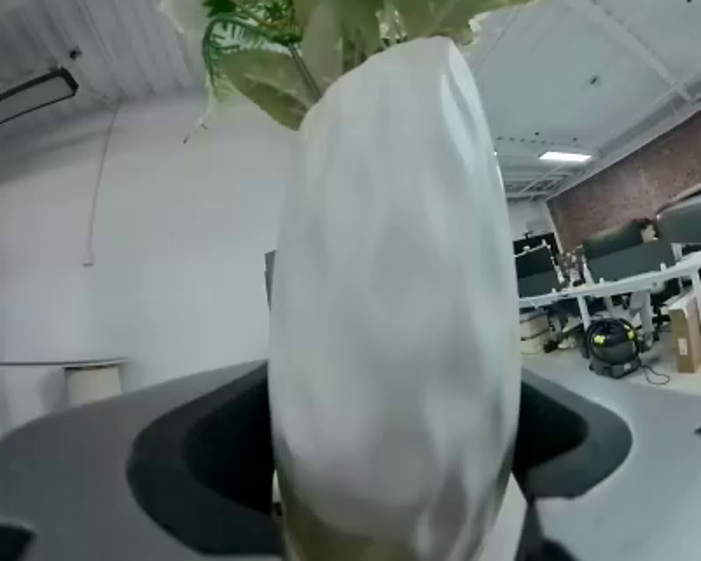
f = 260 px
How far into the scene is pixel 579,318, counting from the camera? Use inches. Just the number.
100.1
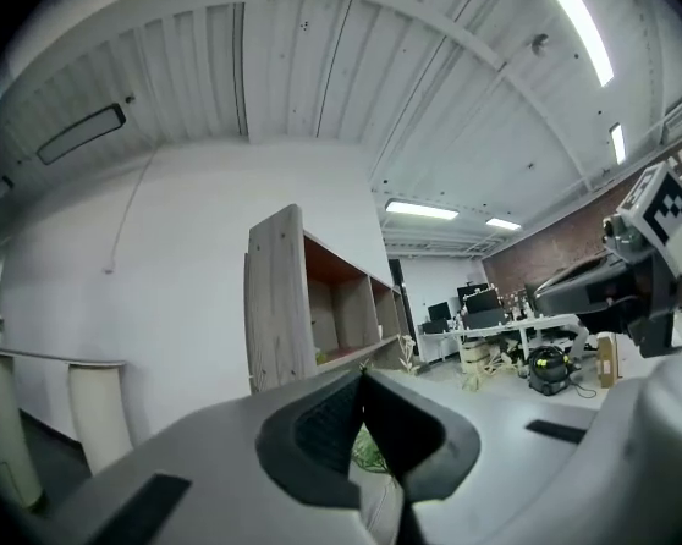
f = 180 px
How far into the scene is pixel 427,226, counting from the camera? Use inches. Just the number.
128.0
